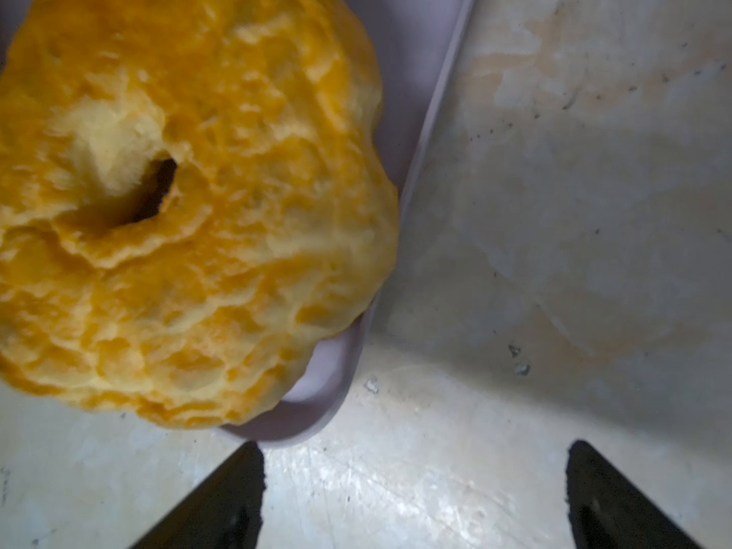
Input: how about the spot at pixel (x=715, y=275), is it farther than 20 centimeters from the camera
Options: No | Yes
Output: No
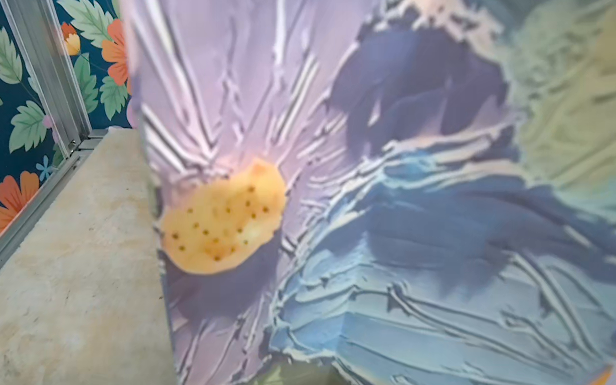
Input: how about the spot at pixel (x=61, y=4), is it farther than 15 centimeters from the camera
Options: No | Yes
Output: Yes
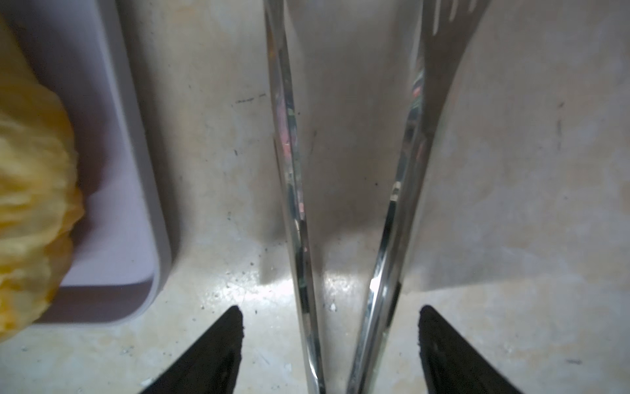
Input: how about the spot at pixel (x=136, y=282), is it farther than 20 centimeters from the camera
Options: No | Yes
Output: No
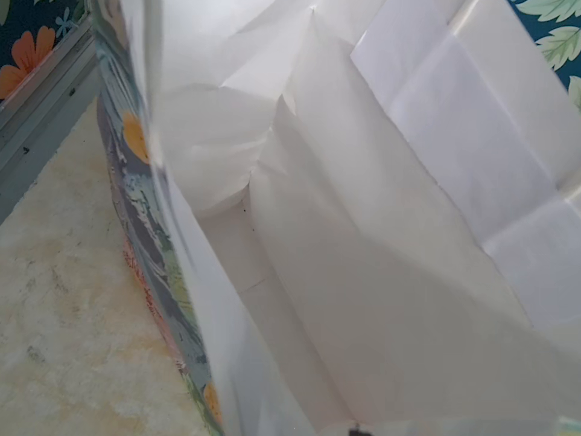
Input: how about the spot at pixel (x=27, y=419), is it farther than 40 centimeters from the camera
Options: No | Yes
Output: No
